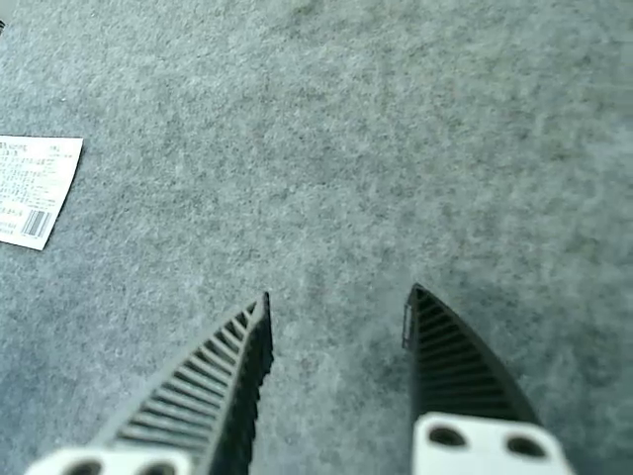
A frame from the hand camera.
Question: Let me know the depth of point (x=19, y=169). No need to be exact.
Answer: approx. 25cm

Question: Range to point (x=364, y=155)? No need to be exact.
Answer: approx. 17cm

Question: Give me the range from the camera to point (x=281, y=251). No need to be exact.
Answer: approx. 17cm

Question: Given 34cm, is point (x=173, y=31) nearer the camera than that?
Answer: yes

Question: Distance of point (x=428, y=59) from the lens? No need to be exact.
Answer: approx. 17cm

Question: From this vantage point, how far off is point (x=548, y=72)? No need to be exact.
Answer: approx. 15cm

Question: Measure how far point (x=364, y=155) and point (x=428, y=59) are from each other. No need to be exact.
Answer: approx. 4cm

